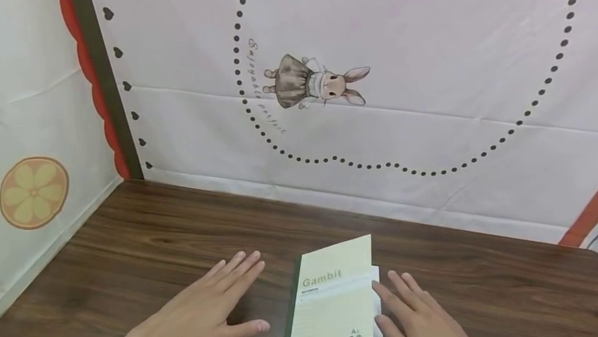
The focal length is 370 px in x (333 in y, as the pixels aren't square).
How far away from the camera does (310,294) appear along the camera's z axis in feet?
1.81

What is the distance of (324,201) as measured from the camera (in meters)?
0.76

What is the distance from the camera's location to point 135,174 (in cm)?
80.6

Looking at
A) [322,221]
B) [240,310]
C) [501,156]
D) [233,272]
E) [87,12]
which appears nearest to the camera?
[233,272]

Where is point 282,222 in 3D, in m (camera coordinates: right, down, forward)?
(-0.033, 0.119, 0.723)

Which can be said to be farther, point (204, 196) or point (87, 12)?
point (204, 196)

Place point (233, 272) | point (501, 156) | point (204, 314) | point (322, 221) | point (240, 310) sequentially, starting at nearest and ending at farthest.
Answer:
point (204, 314), point (233, 272), point (240, 310), point (501, 156), point (322, 221)

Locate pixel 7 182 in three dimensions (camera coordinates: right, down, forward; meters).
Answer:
(-0.422, 0.023, 0.518)

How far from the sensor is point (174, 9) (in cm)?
58.3

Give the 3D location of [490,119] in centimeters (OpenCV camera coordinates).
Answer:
(31.3, -8.7, 63.3)

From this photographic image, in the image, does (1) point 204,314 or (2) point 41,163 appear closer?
(1) point 204,314

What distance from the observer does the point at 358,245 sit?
0.57m

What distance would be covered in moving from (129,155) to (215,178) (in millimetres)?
188

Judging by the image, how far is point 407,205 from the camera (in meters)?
0.74

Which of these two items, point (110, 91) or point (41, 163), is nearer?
point (41, 163)

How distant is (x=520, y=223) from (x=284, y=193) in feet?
1.50

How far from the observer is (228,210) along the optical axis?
2.456ft

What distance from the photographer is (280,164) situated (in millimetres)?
732

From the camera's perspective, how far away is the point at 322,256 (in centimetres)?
60.0

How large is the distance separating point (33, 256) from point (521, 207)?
0.85 metres

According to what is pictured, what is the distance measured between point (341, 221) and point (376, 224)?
7.1cm

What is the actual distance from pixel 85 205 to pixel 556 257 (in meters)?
0.90

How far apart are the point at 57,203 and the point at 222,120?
0.33 m
